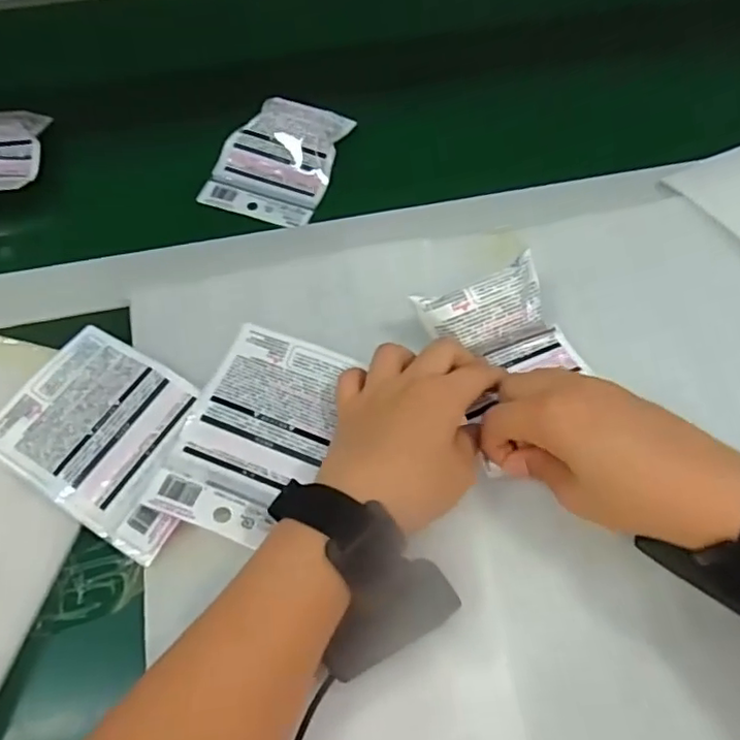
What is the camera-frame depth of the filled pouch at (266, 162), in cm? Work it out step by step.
Opposite edges: (303, 103), (251, 218)
Real size across the line of sight ≈ 10.9 cm
Size in pixels = √((303 − 251)² + (218 − 103)²) = 126 px
Focal length ≈ 600 px
Distance from the camera = focal length × real size / size in pixels = 600 × 10.9 / 126 = 51.9 cm
